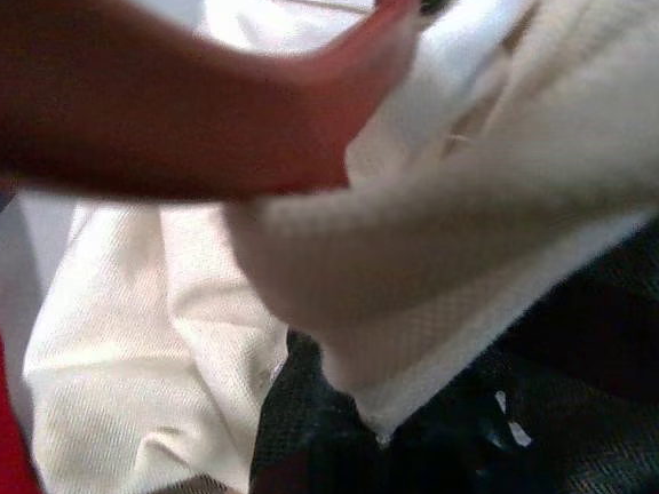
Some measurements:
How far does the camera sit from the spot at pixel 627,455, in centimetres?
7.5 centimetres

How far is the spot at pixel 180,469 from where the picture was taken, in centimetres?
10.1 centimetres

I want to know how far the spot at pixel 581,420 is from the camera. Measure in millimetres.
79 millimetres

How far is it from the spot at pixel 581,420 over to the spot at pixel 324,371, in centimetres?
4.9 centimetres

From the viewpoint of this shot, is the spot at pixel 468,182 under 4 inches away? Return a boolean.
True

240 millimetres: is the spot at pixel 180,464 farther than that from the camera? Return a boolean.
False

